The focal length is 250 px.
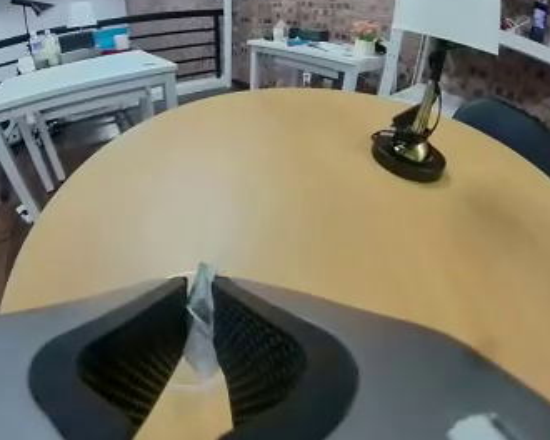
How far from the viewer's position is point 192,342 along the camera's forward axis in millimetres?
116

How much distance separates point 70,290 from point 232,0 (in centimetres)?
324.7

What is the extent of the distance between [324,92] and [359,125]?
0.231 m

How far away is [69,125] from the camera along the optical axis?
73.29 inches

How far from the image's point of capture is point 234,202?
321mm

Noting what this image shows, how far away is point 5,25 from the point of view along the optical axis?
2090 mm

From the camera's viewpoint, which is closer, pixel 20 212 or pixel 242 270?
pixel 242 270

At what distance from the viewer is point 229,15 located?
2.280 m

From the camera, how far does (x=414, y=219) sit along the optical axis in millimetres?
339

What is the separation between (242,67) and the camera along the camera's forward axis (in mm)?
2623

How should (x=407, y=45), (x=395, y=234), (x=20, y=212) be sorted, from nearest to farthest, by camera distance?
(x=395, y=234)
(x=20, y=212)
(x=407, y=45)

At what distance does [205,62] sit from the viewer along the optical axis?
273.3 cm

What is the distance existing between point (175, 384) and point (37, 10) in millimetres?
1988

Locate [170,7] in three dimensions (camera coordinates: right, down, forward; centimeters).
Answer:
(-156.3, -350.5, 296.5)

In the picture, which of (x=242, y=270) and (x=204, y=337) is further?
(x=242, y=270)

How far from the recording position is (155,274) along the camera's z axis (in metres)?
0.232

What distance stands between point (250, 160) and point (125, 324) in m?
0.347

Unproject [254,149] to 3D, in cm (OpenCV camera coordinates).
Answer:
(-3.3, -12.0, 42.1)

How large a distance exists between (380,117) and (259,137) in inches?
13.13

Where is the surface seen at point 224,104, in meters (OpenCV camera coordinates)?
(-0.116, -0.281, 0.562)

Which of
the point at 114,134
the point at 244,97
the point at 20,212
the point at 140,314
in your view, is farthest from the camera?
the point at 114,134

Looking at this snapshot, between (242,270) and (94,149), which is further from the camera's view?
(94,149)

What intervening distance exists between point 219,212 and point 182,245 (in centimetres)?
6.5
